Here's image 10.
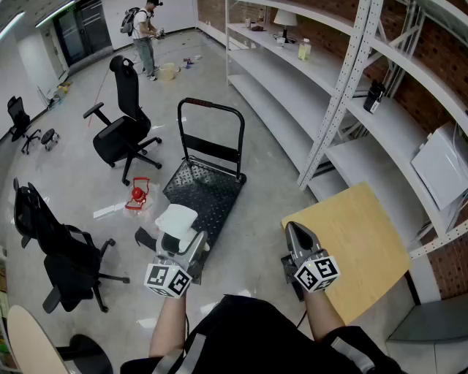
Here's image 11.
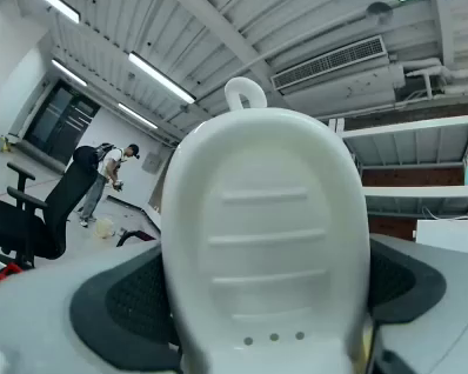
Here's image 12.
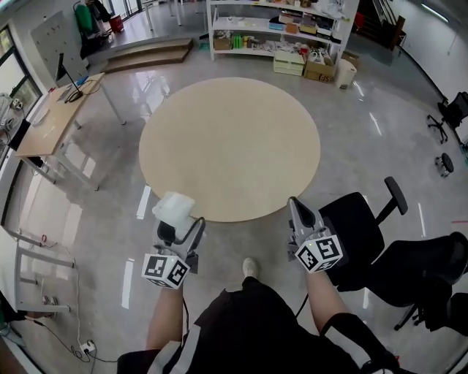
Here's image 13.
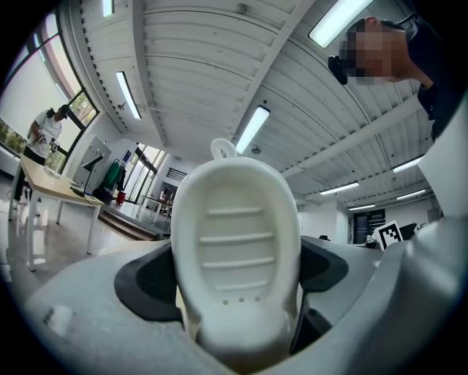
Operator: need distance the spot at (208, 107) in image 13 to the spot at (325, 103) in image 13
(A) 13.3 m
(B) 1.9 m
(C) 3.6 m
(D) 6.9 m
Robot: B
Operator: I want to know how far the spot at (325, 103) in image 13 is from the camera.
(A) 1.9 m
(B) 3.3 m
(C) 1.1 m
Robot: C
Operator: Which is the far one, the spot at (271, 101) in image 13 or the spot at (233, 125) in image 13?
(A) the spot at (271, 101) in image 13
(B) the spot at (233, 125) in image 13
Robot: B
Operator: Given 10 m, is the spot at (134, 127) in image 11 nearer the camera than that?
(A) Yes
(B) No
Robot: A
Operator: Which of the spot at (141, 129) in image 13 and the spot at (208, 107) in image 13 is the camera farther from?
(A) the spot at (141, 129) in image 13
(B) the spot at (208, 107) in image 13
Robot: A
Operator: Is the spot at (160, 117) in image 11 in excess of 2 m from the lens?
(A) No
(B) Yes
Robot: B
